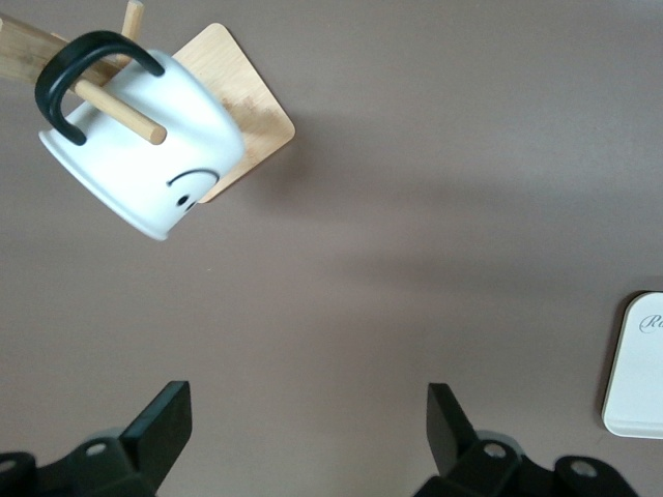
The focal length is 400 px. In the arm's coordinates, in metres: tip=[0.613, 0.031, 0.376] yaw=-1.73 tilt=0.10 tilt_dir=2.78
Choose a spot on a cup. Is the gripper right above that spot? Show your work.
Cup: at (146, 155)
Spot straight below the gripper: (332, 247)
Error right in the picture ≈ -0.095 m
Error up in the picture ≈ 0.106 m
Picture right, in the arm's axes = (cos(yaw), sin(yaw)) = (cos(-1.73), sin(-1.73)) = (-0.159, -0.987)
Picture up, in the arm's axes = (-sin(yaw), cos(yaw)) = (0.987, -0.159)
Move = error right * picture right + error up * picture up = -0.095 * (-0.159, -0.987) + 0.106 * (0.987, -0.159) = (0.120, 0.077) m
Target = tip + move = (0.613, 0.031) + (0.120, 0.077) = (0.733, 0.108) m
Length of the move = sqrt(0.120^2 + 0.077^2) = 0.143 m
Lined up (within 0.02 m)? 0.143 >= 0.02, so no
